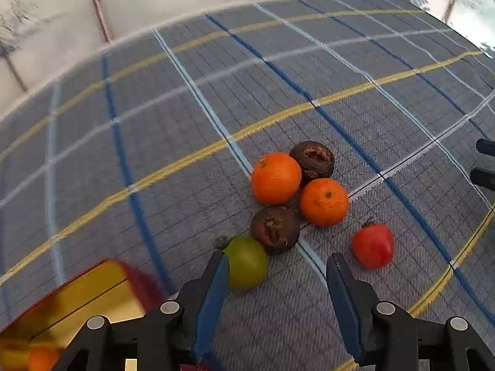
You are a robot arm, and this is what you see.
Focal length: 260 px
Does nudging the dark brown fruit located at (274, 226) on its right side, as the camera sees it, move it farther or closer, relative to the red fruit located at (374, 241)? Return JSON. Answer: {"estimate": "farther"}
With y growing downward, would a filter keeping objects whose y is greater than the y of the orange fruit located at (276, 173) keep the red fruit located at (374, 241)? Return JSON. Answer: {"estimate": "yes"}
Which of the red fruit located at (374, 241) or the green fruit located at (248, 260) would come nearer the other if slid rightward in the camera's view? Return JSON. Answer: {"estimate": "the green fruit"}
